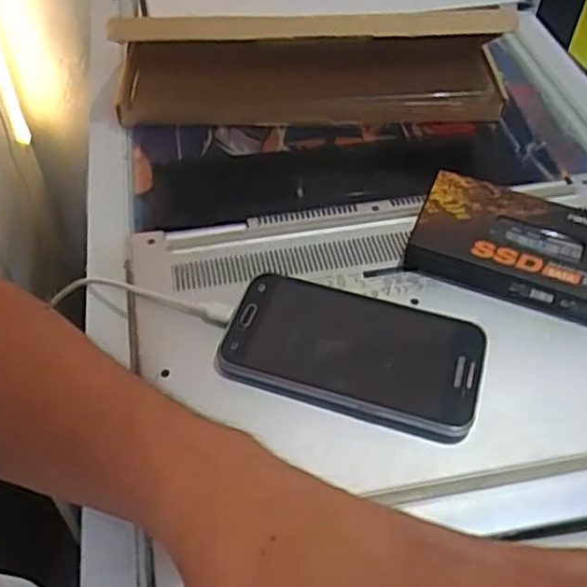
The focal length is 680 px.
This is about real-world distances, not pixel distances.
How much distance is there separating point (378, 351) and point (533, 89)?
341 millimetres

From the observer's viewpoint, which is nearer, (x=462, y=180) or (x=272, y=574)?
(x=272, y=574)

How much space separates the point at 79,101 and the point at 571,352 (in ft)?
2.911

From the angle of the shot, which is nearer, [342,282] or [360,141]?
[342,282]

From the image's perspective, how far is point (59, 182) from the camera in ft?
3.692

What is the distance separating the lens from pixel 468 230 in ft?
1.295

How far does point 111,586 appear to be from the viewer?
306mm

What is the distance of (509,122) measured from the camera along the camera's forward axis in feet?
1.689

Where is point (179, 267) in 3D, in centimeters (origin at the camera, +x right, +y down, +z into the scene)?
(-6.7, -1.6, 39.5)

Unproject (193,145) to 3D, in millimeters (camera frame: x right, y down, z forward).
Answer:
(-73, -109, 492)

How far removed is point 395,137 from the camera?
50.6cm

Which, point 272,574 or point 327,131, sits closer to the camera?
point 272,574

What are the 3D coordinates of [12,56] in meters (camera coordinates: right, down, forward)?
(-0.406, -0.343, 0.955)

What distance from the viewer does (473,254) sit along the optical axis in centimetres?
38.5

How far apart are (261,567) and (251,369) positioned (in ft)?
0.527

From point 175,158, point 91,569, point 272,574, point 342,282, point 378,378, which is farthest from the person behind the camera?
point 175,158

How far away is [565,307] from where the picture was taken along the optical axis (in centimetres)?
37.4

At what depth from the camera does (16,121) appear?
1017 mm

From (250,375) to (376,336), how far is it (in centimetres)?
6.9

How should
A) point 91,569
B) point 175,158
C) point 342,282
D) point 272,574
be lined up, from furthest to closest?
point 175,158, point 342,282, point 91,569, point 272,574

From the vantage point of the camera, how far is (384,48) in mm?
562

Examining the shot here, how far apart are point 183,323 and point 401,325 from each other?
119mm

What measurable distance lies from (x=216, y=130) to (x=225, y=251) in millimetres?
136
